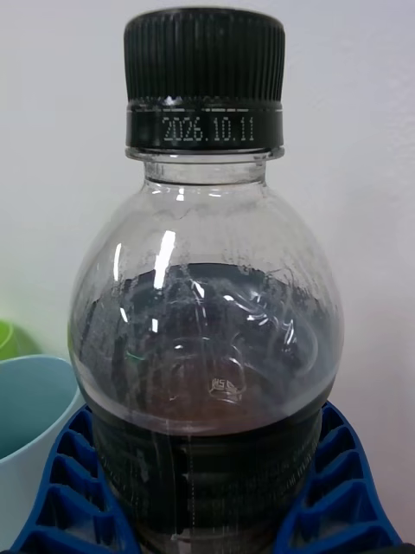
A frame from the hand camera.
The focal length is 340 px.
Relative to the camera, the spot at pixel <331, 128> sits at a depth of 198 millimetres.
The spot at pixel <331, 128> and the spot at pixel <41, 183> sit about 260 millimetres from each other.
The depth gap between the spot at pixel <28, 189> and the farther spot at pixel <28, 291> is 77 millimetres.
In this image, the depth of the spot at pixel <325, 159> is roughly 206 millimetres.
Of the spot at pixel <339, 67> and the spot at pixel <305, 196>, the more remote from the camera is the spot at pixel <305, 196>.
